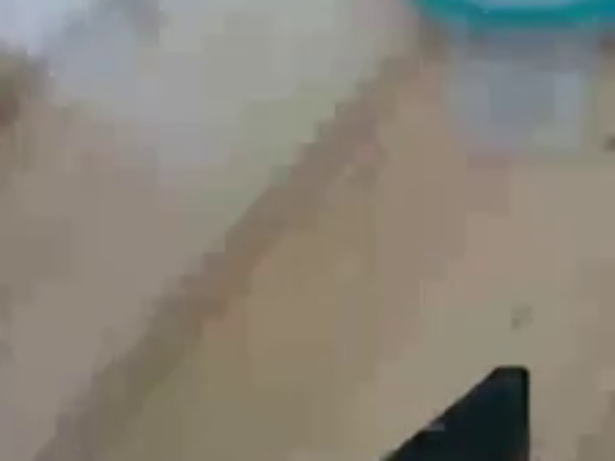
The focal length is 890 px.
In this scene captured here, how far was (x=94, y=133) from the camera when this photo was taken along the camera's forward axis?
0.842 feet

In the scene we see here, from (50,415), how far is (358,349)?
79 mm

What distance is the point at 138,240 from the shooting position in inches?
9.23

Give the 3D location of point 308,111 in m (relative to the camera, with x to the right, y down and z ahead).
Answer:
(0.001, -0.029, 0.225)

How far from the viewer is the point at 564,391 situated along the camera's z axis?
0.168 m

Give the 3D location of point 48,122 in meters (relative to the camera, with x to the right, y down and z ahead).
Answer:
(-0.069, -0.030, 0.267)

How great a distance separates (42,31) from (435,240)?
0.148 metres

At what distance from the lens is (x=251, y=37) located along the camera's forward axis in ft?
0.800

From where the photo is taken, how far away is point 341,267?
203mm

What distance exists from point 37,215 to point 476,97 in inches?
4.80

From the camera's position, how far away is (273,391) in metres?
0.200

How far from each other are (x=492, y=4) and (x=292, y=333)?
9.0cm

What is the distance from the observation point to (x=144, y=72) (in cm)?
25.7

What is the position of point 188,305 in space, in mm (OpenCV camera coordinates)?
(-26, 18, 219)

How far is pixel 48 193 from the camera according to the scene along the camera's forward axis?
0.256 meters

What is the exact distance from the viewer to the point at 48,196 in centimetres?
25.6

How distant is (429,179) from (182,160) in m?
0.069
